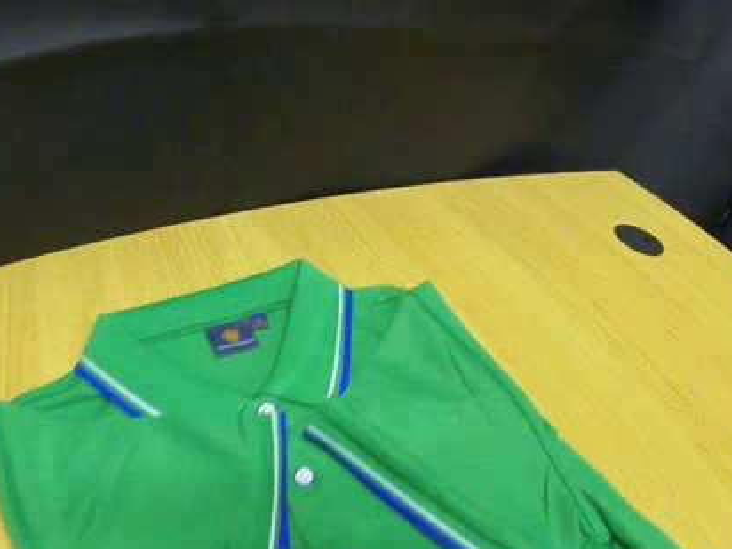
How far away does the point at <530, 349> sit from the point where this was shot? 35.2 cm
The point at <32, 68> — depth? 30.0 cm
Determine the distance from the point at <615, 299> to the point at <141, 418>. 35.6 cm
